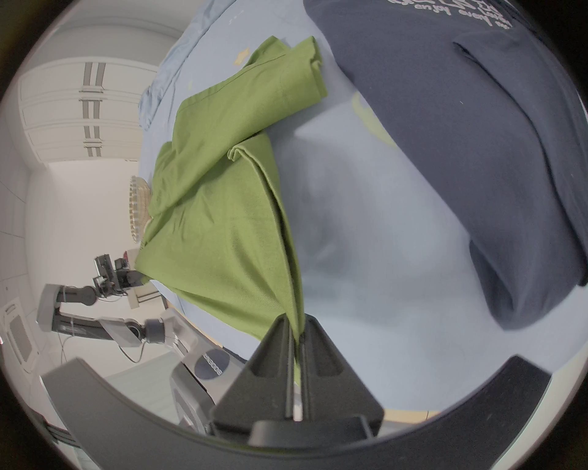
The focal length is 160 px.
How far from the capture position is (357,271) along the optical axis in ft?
0.326

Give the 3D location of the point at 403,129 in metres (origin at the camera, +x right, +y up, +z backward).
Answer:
(0.061, 0.059, -0.067)

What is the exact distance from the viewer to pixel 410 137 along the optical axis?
6.6cm

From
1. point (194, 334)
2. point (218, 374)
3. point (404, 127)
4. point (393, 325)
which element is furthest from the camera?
point (194, 334)

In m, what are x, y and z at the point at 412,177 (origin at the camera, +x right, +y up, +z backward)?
(0.068, 0.033, -0.074)

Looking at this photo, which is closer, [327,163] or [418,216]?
[418,216]

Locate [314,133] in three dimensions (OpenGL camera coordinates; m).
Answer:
(0.016, 0.074, -0.104)

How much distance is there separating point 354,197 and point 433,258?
61 millimetres

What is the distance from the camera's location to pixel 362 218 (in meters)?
0.094

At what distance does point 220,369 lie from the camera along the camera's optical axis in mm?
214

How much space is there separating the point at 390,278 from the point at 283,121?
144 mm

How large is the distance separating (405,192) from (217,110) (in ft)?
0.599

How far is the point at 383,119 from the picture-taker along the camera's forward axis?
2.93 inches

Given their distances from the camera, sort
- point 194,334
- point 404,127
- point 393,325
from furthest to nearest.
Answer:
point 194,334
point 393,325
point 404,127

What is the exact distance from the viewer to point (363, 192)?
92 millimetres

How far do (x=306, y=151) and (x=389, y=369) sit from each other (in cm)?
18.0

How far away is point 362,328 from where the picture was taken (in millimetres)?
100

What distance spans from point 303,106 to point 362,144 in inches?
2.02

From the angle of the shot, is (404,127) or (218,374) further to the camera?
(218,374)

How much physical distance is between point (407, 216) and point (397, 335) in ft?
0.263

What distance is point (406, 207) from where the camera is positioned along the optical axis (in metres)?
0.079

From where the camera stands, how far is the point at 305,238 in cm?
11.8
